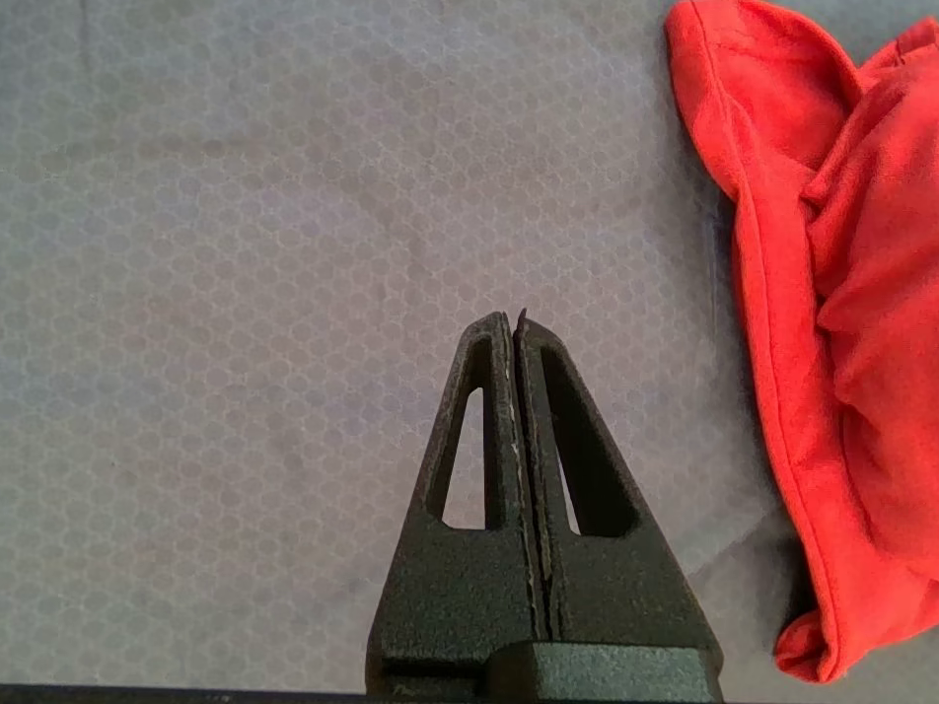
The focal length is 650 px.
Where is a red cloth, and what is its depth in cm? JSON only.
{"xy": [898, 165], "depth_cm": 23.0}
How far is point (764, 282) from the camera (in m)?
0.250
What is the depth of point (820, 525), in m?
0.251
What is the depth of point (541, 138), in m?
0.243
